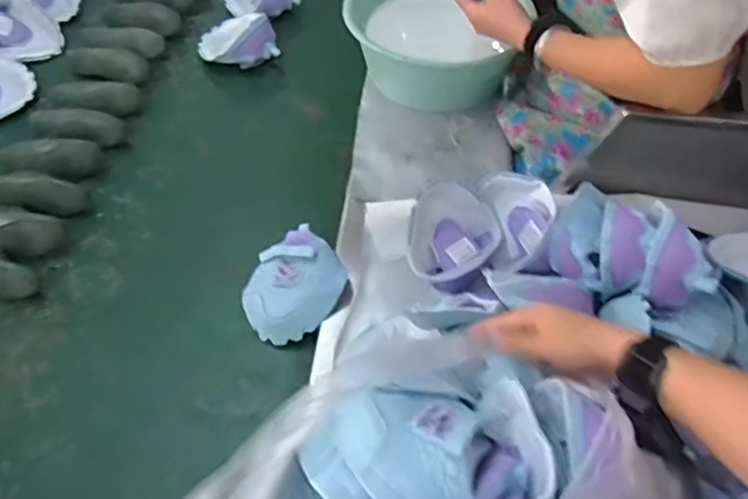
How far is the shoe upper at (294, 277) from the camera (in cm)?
76.8
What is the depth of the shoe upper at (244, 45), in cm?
109.7
